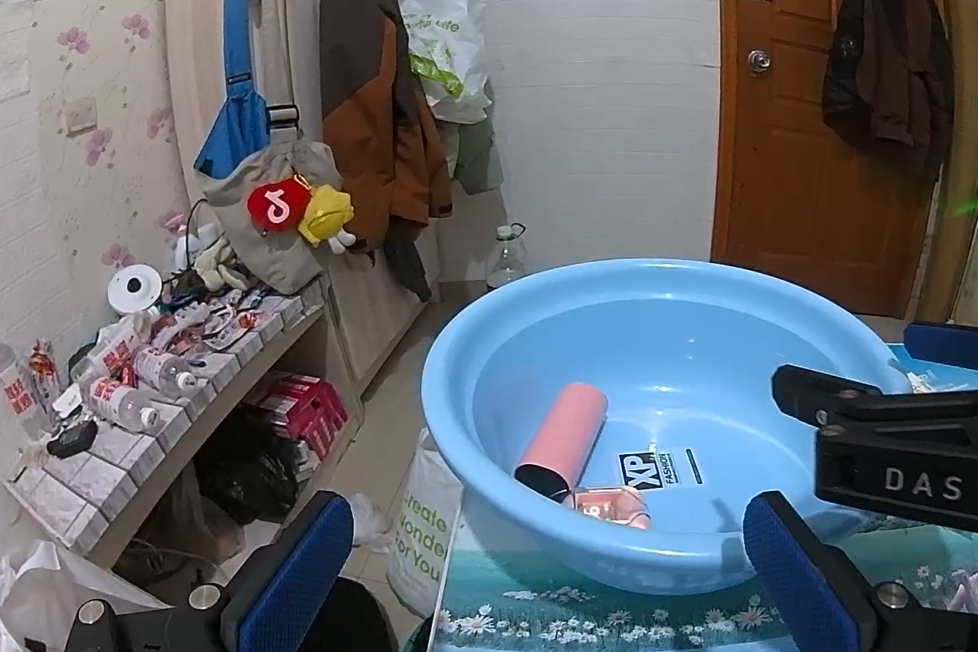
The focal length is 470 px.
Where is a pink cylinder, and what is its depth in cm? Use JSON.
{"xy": [550, 466], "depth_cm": 25.7}
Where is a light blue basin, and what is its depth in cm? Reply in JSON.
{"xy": [683, 345], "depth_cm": 33.8}
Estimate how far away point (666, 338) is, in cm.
34.0
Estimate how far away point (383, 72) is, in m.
0.768
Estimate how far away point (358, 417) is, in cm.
116.8
